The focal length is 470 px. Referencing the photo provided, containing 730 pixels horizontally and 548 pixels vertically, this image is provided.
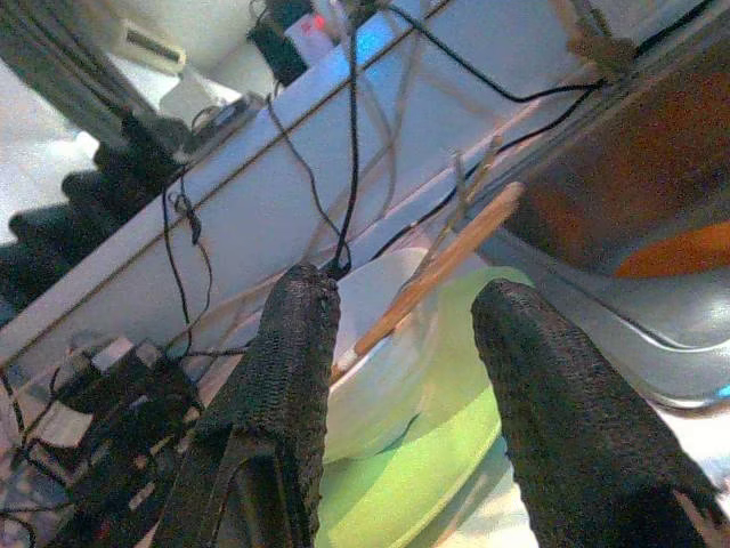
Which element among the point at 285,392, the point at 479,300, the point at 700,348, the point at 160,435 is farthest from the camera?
the point at 160,435

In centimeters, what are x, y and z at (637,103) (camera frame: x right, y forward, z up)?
(29.3, 50.1, 19.0)

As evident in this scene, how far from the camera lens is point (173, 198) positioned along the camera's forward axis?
1.889ft

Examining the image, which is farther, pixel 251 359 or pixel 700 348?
pixel 700 348

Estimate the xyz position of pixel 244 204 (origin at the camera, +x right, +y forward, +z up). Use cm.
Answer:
(-16.0, 59.4, 9.2)

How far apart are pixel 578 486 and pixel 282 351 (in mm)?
45

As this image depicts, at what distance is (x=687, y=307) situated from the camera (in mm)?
201

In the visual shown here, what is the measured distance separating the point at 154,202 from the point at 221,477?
1.946 feet

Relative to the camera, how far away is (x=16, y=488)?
58.3 cm

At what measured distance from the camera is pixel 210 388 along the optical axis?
62.6 centimetres

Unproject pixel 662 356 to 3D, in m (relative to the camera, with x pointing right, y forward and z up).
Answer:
(0.119, 0.187, -0.032)

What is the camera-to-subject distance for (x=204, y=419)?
0.064m

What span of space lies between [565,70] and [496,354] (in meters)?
0.594

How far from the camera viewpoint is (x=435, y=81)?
0.559 m

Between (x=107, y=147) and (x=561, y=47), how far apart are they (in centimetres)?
60.8

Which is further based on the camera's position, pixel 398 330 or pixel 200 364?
pixel 200 364

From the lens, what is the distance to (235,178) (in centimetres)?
58.4

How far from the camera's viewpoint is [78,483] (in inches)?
15.46

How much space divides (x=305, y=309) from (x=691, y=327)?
0.181 m

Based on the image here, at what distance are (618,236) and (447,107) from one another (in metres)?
0.256

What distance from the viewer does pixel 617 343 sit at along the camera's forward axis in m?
0.209

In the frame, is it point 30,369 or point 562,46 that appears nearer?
point 562,46

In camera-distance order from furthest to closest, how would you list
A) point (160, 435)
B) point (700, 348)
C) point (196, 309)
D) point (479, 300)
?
point (196, 309) → point (160, 435) → point (700, 348) → point (479, 300)
